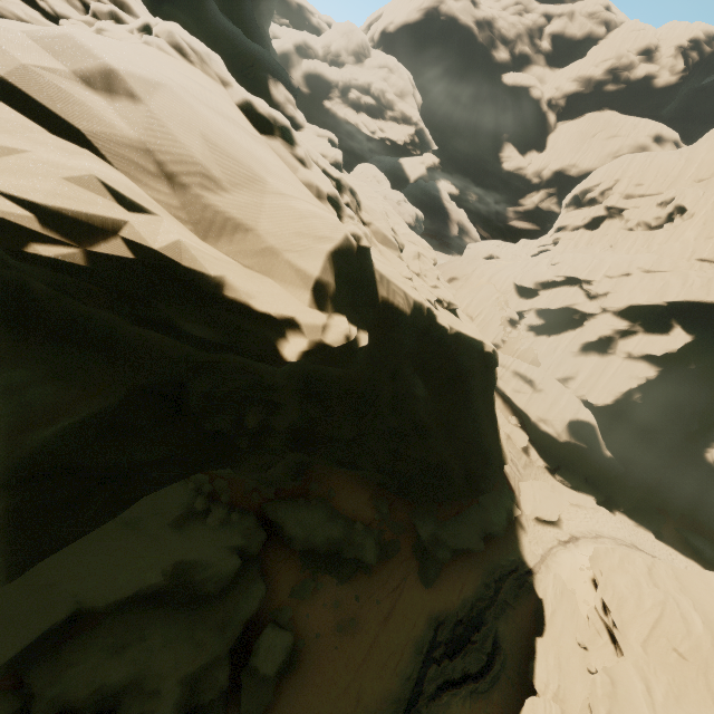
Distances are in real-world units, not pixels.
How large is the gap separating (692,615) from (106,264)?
81.4 ft

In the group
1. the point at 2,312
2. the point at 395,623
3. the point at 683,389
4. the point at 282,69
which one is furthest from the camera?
the point at 282,69

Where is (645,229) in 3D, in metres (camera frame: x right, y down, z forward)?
(34.74, -15.39, 43.00)

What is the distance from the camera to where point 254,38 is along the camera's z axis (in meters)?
42.6

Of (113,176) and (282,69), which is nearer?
(113,176)

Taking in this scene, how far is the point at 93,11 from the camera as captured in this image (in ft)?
38.7

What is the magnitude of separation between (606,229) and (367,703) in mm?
56792

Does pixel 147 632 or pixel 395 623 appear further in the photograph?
pixel 395 623

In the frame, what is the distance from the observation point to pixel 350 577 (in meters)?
17.1

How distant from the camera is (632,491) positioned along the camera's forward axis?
30.9 m

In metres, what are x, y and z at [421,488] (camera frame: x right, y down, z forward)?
(3.27, 6.68, 18.20)

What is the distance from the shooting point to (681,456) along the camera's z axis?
94.4 ft

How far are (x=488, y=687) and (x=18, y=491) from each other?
20.5m

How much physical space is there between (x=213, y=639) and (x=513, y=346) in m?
33.7

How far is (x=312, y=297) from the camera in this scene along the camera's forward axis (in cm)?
718

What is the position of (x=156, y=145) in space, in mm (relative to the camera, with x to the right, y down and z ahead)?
(-3339, -3525, 5953)

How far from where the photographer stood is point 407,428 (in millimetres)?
15633

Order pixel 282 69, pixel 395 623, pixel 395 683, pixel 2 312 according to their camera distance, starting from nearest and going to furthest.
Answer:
pixel 2 312
pixel 395 683
pixel 395 623
pixel 282 69

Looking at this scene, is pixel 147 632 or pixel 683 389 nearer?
pixel 147 632

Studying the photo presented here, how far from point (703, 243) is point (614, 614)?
115ft

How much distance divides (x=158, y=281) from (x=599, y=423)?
36.8 metres

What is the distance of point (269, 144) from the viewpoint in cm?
930

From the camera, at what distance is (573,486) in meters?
30.4
